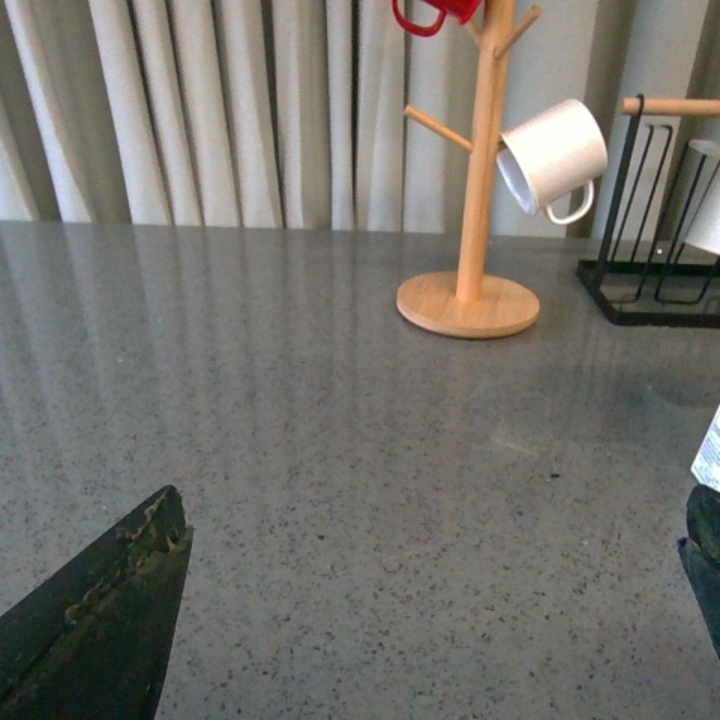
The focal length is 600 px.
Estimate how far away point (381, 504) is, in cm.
31.9
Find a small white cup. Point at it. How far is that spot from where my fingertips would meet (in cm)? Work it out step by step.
Where the fingertips would meet: at (425, 495), depth ≈ 10.2 cm
Small white cup: at (554, 156), depth ≈ 45.5 cm
Ahead = object depth - fingertip depth = 45.5 - 10.2 = 35.3 cm
Right of the fingertips ≈ 13.0 cm
Down from the fingertips ≈ -18.4 cm
Total distance = sqrt(ahead^2 + right^2 + down^2) = sqrt(35.3^2 + 13.0^2 + (-18.4)^2) = 41.9 cm
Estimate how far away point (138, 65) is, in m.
0.656
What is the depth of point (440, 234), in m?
0.746
